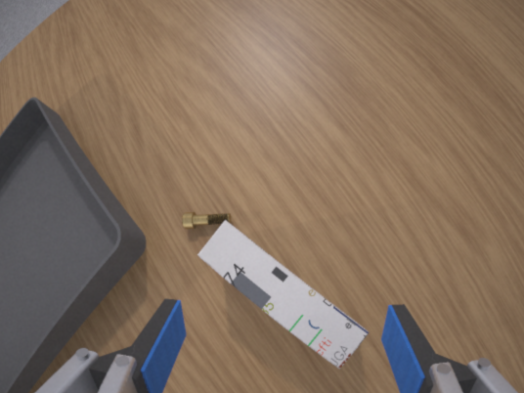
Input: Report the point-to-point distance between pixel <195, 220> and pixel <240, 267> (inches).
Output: 3
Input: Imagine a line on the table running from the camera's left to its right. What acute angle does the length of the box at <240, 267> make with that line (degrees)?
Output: 39
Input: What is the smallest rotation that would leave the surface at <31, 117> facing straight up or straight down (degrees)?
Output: 90
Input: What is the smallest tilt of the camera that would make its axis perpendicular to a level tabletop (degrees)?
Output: 17
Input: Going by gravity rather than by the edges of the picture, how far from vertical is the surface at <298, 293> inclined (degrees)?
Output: 90
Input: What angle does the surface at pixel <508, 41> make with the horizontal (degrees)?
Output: 0
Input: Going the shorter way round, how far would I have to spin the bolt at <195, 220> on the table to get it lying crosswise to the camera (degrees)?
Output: 1
